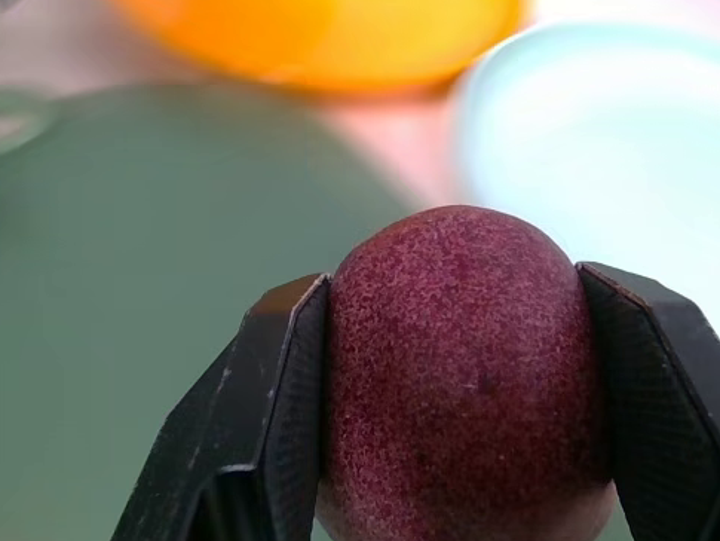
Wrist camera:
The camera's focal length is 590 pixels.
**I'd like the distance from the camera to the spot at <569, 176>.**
226 millimetres.

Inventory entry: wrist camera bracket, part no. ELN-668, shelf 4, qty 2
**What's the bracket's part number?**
The bracket's part number is ELN-668.

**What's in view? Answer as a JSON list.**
["dark red speckled round object", "black gripper jaws", "dark green round surface", "orange round object", "pale blue round dish"]

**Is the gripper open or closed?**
The gripper is closed around a round object.

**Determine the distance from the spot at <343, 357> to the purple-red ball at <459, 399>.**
19 millimetres.

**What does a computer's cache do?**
A cache keeps frequently used data close at hand so it can be accessed faster.

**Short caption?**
A gripper's black jaws hold a round, speckled object above blurry, colourful round shapes.

